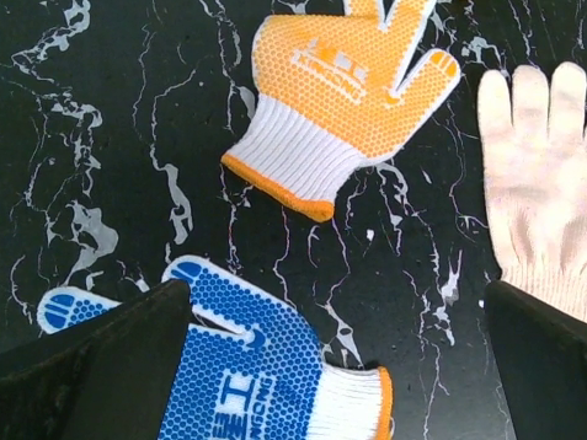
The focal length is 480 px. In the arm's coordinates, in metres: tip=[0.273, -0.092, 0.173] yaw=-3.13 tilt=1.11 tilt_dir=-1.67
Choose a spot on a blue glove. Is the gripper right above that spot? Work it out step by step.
Blue glove: at (265, 422)
Spot straight below the gripper: (285, 317)
Offset right in the image: about -0.011 m
Offset up in the image: about -0.061 m
Image right, in the arm's axes = (cos(yaw), sin(yaw)) = (cos(-3.13), sin(-3.13)) = (-1.000, -0.012)
Image up, in the arm's axes = (-sin(yaw), cos(yaw)) = (0.012, -1.000)
Move = offset right * image right + offset up * image up = -0.011 * (-1.000, -0.012) + (-0.061) * (0.012, -1.000) = (0.010, 0.061) m
New position = tip + move = (0.273, -0.092) + (0.010, 0.061) = (0.283, -0.031) m
Distance to move = sqrt(0.010^2 + 0.061^2) = 0.062 m
Lined up (within 0.02 m)? 0.062 >= 0.02, so no
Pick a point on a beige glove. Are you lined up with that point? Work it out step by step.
Beige glove: at (563, 239)
Spot straight below the gripper: (285, 317)
Offset right in the image: about 0.196 m
Offset up in the image: about 0.057 m
Image right, in the arm's axes = (cos(yaw), sin(yaw)) = (cos(-3.13), sin(-3.13)) = (-1.000, -0.012)
Image up, in the arm's axes = (-sin(yaw), cos(yaw)) = (0.012, -1.000)
Move = offset right * image right + offset up * image up = 0.196 * (-1.000, -0.012) + 0.057 * (0.012, -1.000) = (-0.195, -0.059) m
New position = tip + move = (0.273, -0.092) + (-0.195, -0.059) = (0.078, -0.151) m
Distance to move = sqrt((-0.195)^2 + (-0.059)^2) = 0.204 m
Lined up (within 0.02 m)? 0.204 >= 0.02, so no
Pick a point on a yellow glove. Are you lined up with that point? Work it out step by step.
Yellow glove: at (339, 110)
Spot straight below the gripper: (285, 317)
Offset right in the image: about 0.030 m
Offset up in the image: about 0.134 m
Image right, in the arm's axes = (cos(yaw), sin(yaw)) = (cos(-3.13), sin(-3.13)) = (-1.000, -0.012)
Image up, in the arm's axes = (-sin(yaw), cos(yaw)) = (0.012, -1.000)
Move = offset right * image right + offset up * image up = 0.030 * (-1.000, -0.012) + 0.134 * (0.012, -1.000) = (-0.028, -0.134) m
New position = tip + move = (0.273, -0.092) + (-0.028, -0.134) = (0.245, -0.226) m
Distance to move = sqrt((-0.028)^2 + (-0.134)^2) = 0.137 m
Lined up (within 0.02 m)? 0.137 >= 0.02, so no
